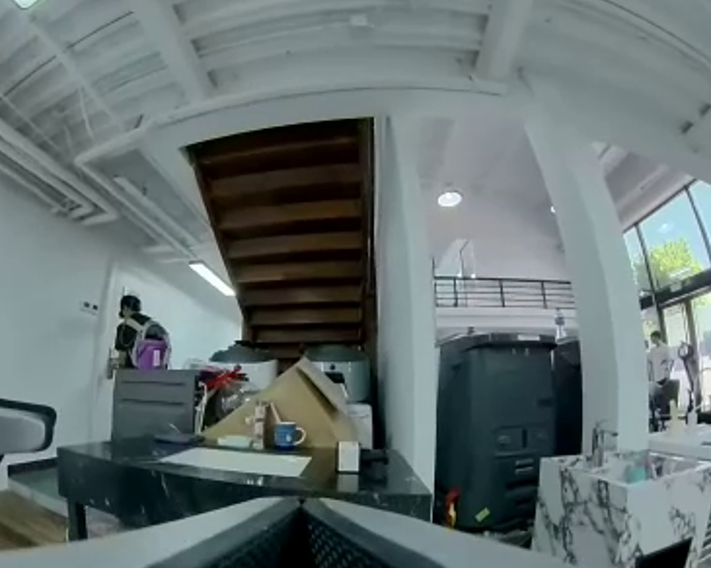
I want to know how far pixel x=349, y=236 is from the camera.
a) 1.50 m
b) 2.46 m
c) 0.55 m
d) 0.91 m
b
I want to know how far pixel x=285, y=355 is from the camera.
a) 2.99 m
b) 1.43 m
a
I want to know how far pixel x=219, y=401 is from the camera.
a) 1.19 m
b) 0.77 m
a
